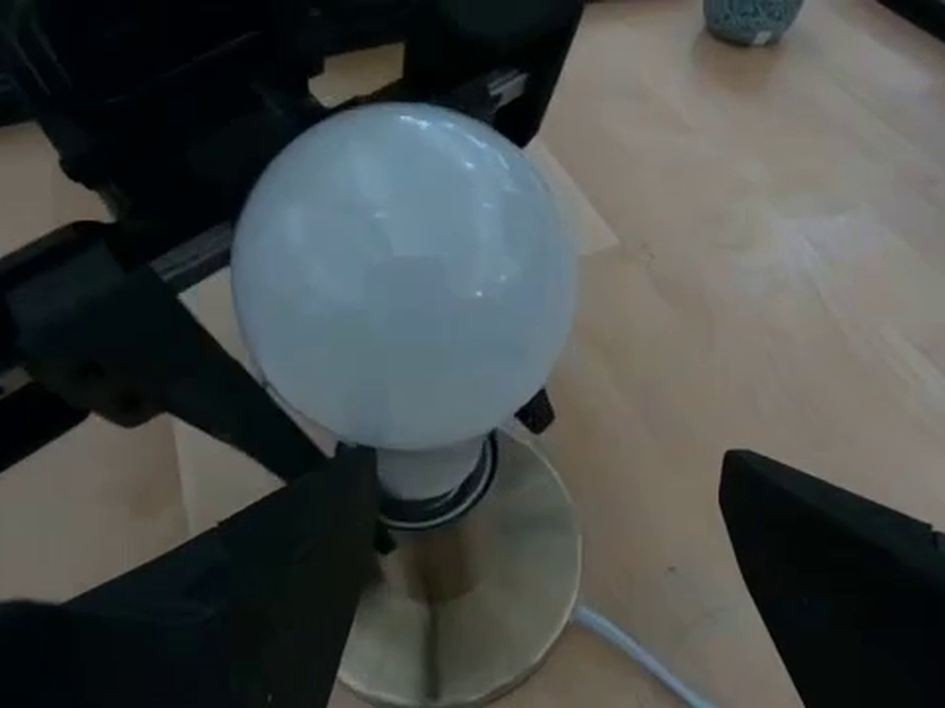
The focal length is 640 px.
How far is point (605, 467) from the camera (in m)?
0.246
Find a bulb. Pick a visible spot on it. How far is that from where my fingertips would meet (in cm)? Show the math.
Where the fingertips would meet: pixel (549, 465), depth ≈ 10.9 cm
Bulb: pixel (406, 258), depth ≈ 9.6 cm
Forward = object depth - fingertip depth = 9.6 - 10.9 = -1.3 cm
Right of the fingertips ≈ -2.3 cm
Down from the fingertips ≈ -3.3 cm
Distance = sqrt(forward^2 + right^2 + down^2) = sqrt((-1.3)^2 + (-2.3)^2 + (-3.3)^2) = 4.2 cm
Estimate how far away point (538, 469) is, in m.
0.238
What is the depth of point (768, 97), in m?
0.395
